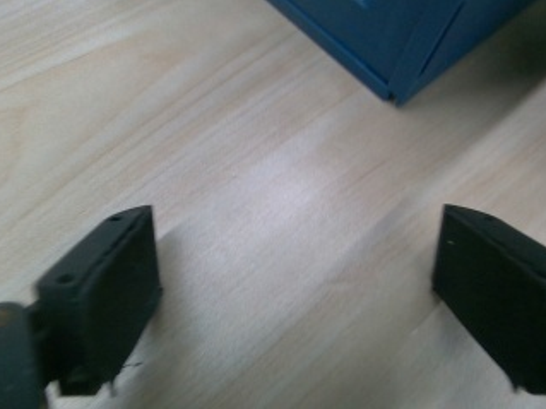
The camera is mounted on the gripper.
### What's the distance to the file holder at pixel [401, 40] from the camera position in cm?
about 10.9 centimetres

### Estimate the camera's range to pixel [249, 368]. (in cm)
about 9.7 centimetres

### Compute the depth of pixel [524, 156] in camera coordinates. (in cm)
about 12.5 centimetres

